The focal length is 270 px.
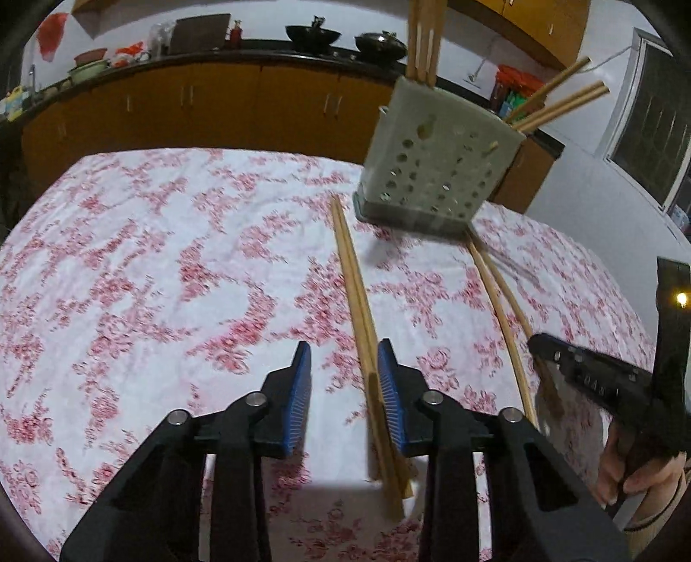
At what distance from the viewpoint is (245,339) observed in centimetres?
14.8

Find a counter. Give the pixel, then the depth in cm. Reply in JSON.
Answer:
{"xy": [215, 100], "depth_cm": 99.1}

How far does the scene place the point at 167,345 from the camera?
0.129 m

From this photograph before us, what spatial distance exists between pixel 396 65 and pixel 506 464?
1.999 meters

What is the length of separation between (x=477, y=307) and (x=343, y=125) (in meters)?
1.279

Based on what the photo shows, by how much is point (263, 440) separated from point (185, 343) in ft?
0.327

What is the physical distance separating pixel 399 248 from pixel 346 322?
102mm

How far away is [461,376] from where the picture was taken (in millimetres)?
164

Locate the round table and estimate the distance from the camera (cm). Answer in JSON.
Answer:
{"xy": [129, 268], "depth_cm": 15.3}

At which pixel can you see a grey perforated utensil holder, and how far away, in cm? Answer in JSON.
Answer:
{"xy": [436, 169], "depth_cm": 21.9}

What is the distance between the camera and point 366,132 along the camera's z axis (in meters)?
1.230

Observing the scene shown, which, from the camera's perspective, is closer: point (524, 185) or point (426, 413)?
point (426, 413)

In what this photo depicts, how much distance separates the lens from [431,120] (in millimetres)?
179

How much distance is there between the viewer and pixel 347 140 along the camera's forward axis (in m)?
1.261

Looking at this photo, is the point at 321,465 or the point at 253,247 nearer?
the point at 321,465

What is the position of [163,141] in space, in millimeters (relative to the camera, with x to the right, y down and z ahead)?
(-1009, -776, 1083)

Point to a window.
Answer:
(648, 138)

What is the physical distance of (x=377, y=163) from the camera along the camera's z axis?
218mm

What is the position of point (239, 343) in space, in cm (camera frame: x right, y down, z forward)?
(-6.1, 3.7, 14.5)

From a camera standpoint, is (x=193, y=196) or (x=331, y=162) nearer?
(x=193, y=196)

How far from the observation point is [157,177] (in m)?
0.236
